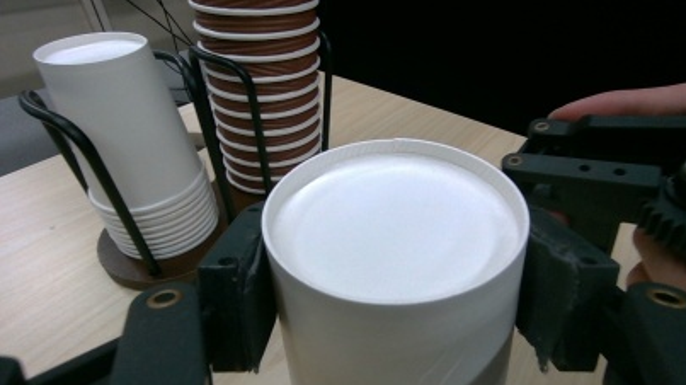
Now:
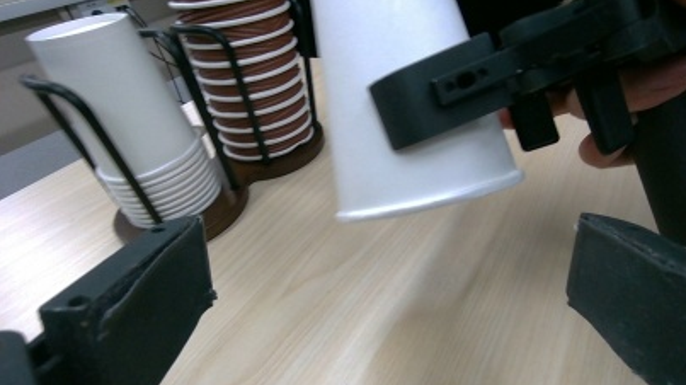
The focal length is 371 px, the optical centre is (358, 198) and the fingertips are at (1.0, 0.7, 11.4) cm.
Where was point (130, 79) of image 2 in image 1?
[140, 113]
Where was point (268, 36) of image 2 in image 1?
[293, 76]
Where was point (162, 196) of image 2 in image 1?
[156, 231]
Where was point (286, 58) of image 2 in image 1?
[309, 98]
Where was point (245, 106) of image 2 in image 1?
[257, 141]
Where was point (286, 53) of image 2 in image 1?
[310, 93]
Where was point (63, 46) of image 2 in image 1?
[72, 73]
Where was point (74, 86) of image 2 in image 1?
[77, 116]
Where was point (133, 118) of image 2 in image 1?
[137, 152]
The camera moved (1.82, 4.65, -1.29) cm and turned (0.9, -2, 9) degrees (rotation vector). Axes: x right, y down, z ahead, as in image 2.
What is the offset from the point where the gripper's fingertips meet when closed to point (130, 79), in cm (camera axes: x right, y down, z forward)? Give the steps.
Match in image 1: (140, 113)
Lens distortion: small
Without the rotation = (140, 113) rotated by (-0.9, 2, -9) degrees = (148, 154)
Parallax in y = 154 - 79 = 75 px
Pixels from centre = 154 - 198 = -44 px
Depth = (focal length * move down - pixels from centre * move ahead) / parallax = (371 * 4.65 - (-44) * (-1.29)) / 75 = (1725.15 - 56.76) / 75 = 1668.39 / 75 = 22.2 cm
Right of the camera ~ -13.8 cm
Down from the camera ~ -7.2 cm
From the fingertips = (right, down, depth) - fingertips = (-13.8, -7.2, 22.2) - (1.0, 0.7, 11.4) = (-14.8, -7.9, 10.8) cm
Between the fingers? no
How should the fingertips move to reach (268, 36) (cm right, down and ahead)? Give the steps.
Match in image 1: (293, 76)
Lens distortion: small
Without the rotation = (293, 76) rotated by (-0.9, 2, -9) degrees = (289, 94)
Parallax in y = 94 - 36 = 58 px
Pixels from centre = 94 - 198 = -104 px
Depth = (focal length * move down - pixels from centre * move ahead) / parallax = (371 * 4.65 - (-104) * (-1.29)) / 58 = (1725.15 - 134.16) / 58 = 1590.99 / 58 = 27.4 cm
Right of the camera = (x - centre x) * depth / focal length = (268 - 358) * 27.4 / 371 = -6.6 cm
Down from the camera = (y - centre y) * depth / focal length = (36 - 198) * 27.4 / 371 = -12.0 cm
From the fingertips = (right, down, depth) - fingertips = (-6.6, -12.0, 27.4) - (1.0, 0.7, 11.4) = (-7.6, -12.7, 16.0) cm
Between the fingers? no
